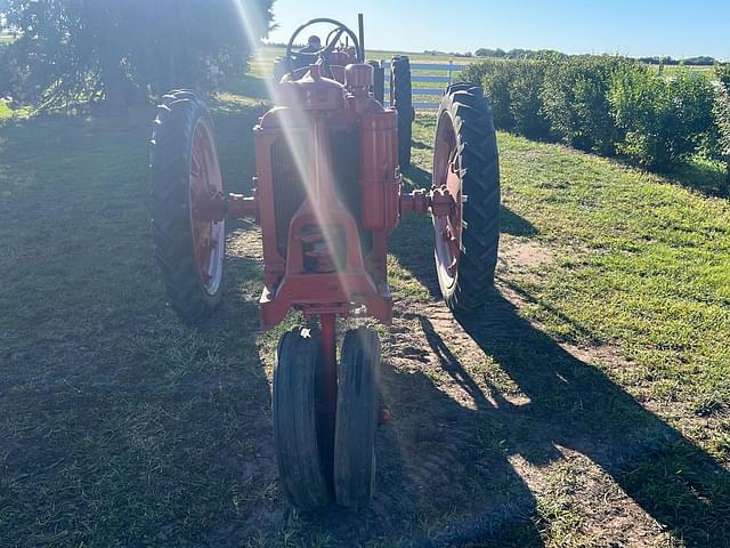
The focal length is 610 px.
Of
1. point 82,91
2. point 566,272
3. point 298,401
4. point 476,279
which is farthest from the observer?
point 82,91

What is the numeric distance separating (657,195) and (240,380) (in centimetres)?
662

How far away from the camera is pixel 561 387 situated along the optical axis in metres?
3.90

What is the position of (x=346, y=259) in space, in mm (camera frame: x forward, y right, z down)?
(2971, -92, -70)

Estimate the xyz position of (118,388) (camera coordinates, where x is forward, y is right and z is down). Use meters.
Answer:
(3.95, -1.61, 0.75)

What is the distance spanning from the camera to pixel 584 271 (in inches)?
223

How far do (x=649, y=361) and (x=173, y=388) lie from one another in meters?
3.20

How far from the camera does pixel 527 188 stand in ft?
28.1

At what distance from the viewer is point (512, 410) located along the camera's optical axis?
3672 mm

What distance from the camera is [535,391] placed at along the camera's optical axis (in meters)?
3.86

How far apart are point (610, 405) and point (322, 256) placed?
2091 mm

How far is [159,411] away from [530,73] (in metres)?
12.2

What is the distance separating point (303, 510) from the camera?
9.39 feet

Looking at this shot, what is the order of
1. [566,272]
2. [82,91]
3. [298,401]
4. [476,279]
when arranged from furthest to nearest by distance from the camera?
[82,91], [566,272], [476,279], [298,401]

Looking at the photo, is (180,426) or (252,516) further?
(180,426)

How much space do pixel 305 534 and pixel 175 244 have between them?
6.64 feet

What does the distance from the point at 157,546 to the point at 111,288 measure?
321cm

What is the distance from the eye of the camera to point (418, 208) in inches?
165

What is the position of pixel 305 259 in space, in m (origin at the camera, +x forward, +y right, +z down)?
(3.01, -0.30, -0.07)

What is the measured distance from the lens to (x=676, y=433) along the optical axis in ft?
11.3

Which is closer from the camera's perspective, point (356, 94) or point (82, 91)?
point (356, 94)

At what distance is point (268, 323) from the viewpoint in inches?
118

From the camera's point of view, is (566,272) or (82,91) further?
(82,91)
